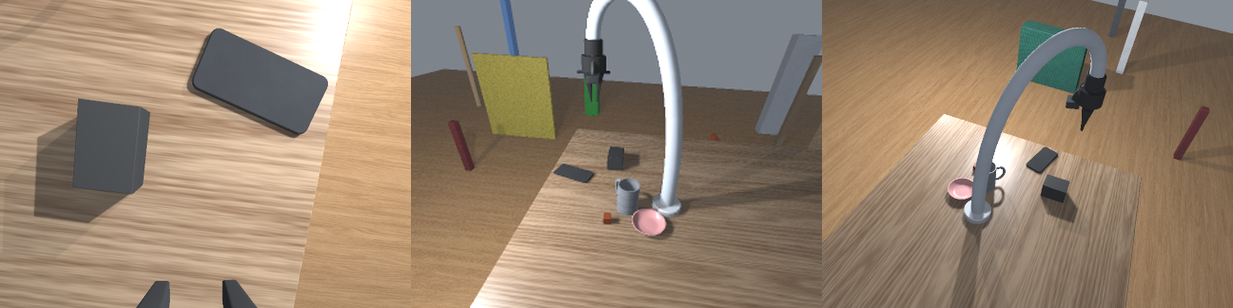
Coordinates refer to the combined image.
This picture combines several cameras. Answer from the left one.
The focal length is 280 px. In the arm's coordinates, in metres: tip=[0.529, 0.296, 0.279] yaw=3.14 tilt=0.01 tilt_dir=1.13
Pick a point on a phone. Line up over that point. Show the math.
Phone: pixel (258, 81)
Going straight down, the gripper lands at: (195, 178)
Gap right in the image: about 0.071 m
Gap up in the image: about 0.108 m
Image right, in the arm's axes = (cos(yaw), sin(yaw)) = (cos(3.14), sin(3.14)) = (-1.000, 0.002)
Image up, in the arm's axes = (-sin(yaw), cos(yaw)) = (-0.002, -1.000)
Move = gap right * image right + gap up * image up = 0.071 * (-1.000, 0.002) + 0.108 * (-0.002, -1.000) = (-0.071, -0.108) m
New position = tip + move = (0.529, 0.296) + (-0.071, -0.108) = (0.458, 0.188) m
Length of the move = sqrt((-0.071)^2 + (-0.108)^2) = 0.129 m
Lined up already (within 0.02 m)? 0.129 >= 0.02, so no
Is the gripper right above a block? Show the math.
Block: pixel (110, 146)
Going straight down, the gripper lands at: (195, 178)
Gap right in the image: about -0.081 m
Gap up in the image: about 0.041 m
Image right, in the arm's axes = (cos(yaw), sin(yaw)) = (cos(3.14), sin(3.14)) = (-1.000, 0.002)
Image up, in the arm's axes = (-sin(yaw), cos(yaw)) = (-0.002, -1.000)
Move = gap right * image right + gap up * image up = -0.081 * (-1.000, 0.002) + 0.041 * (-0.002, -1.000) = (0.081, -0.041) m
New position = tip + move = (0.529, 0.296) + (0.081, -0.041) = (0.610, 0.255) m
Length of the move = sqrt(0.081^2 + (-0.041)^2) = 0.091 m
Lined up (within 0.02 m)? 0.091 >= 0.02, so no
